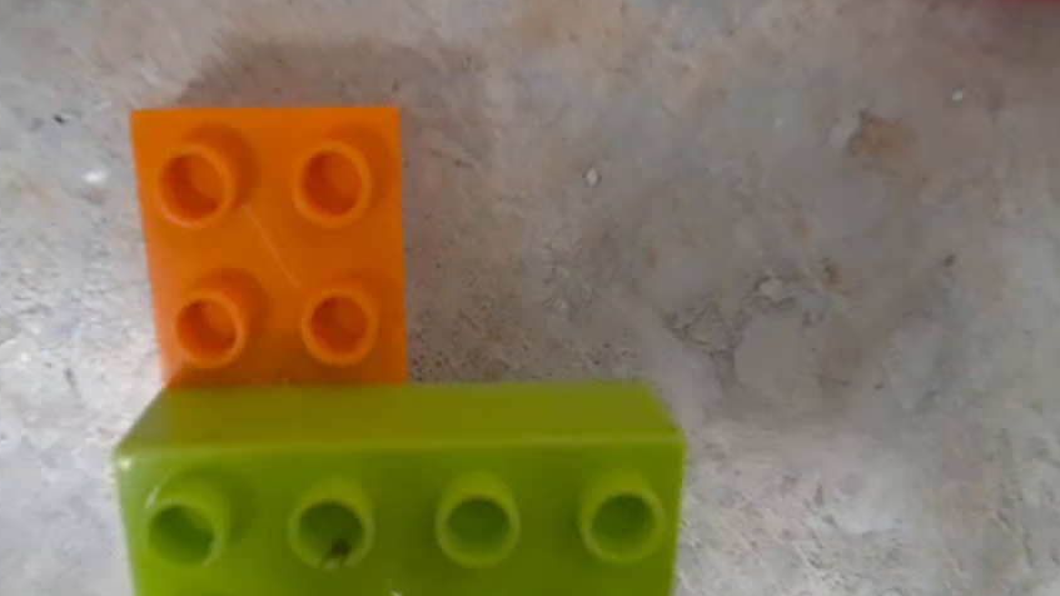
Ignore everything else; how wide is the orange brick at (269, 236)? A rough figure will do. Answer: I'd say 3 centimeters.
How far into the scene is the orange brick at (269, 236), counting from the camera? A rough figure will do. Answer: 10 centimeters, roughly.
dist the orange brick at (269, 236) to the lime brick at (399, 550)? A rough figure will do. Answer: Around 4 centimeters, point to point.
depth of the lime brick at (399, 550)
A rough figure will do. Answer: The camera is 10 centimeters from the lime brick at (399, 550).
